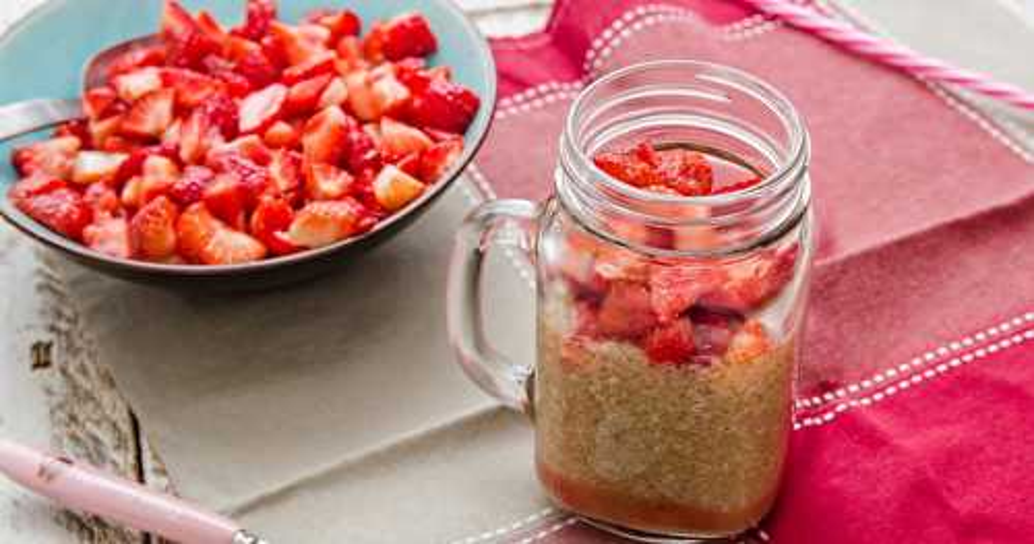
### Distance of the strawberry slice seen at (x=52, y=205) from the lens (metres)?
0.722 m

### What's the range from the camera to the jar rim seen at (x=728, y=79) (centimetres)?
64.7 cm

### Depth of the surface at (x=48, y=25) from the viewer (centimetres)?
79.4 cm

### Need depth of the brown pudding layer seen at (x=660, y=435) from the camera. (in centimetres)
63.9 cm

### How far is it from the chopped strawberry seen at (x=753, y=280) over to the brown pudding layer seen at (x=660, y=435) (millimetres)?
55 mm

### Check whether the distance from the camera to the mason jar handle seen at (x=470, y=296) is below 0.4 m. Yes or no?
No

